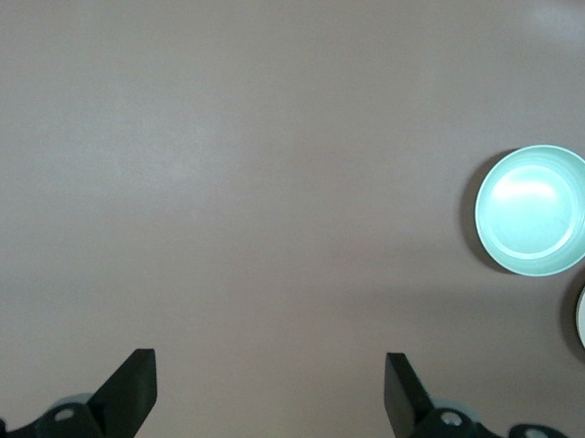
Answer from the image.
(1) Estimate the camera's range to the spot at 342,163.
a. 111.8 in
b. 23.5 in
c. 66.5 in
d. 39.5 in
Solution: b
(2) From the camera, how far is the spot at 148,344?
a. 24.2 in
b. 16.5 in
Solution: a
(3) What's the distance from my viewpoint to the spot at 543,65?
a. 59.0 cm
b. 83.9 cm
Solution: a
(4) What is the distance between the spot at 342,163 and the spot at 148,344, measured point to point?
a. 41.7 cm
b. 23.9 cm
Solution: a
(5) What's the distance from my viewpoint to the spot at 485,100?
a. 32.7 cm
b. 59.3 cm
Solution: b
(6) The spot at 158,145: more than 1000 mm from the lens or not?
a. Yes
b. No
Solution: b
